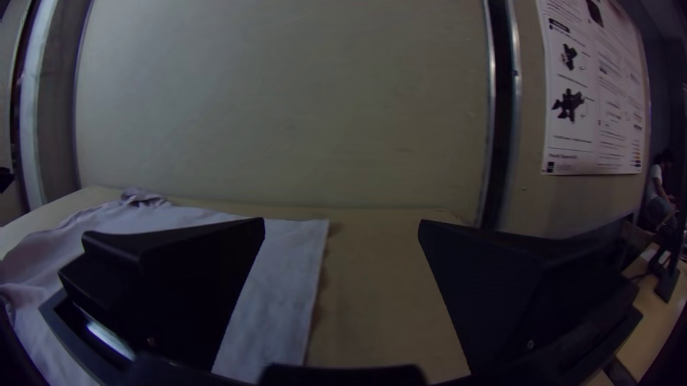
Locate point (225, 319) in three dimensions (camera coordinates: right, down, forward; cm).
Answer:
(-4.2, 5.6, 6.8)

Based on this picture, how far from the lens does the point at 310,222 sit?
1.526 ft

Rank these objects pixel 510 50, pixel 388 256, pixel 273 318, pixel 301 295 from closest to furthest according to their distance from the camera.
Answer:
pixel 273 318 < pixel 301 295 < pixel 388 256 < pixel 510 50

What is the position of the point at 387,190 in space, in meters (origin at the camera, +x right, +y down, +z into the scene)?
(0.107, 0.065, 0.572)

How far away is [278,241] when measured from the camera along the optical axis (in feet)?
1.274

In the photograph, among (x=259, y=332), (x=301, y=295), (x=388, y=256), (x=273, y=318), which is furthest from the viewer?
(x=388, y=256)

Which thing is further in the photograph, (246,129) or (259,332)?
(246,129)

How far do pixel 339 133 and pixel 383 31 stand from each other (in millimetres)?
265

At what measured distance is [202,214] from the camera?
0.462 m

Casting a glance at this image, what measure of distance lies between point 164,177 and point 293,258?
506mm

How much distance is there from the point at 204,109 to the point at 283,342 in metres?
0.557

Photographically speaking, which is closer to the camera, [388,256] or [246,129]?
[388,256]

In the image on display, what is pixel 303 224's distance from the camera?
0.459 metres

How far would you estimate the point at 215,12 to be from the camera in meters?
0.501

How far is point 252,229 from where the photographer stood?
95mm

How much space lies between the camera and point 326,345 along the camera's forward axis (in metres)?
0.190

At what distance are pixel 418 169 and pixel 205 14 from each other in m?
0.693

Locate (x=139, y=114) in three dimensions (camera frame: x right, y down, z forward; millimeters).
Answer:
(-608, -148, 543)

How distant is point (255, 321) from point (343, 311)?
0.098 m

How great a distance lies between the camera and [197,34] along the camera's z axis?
1.673ft

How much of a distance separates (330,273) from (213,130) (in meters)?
0.453

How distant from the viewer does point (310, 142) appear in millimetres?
557
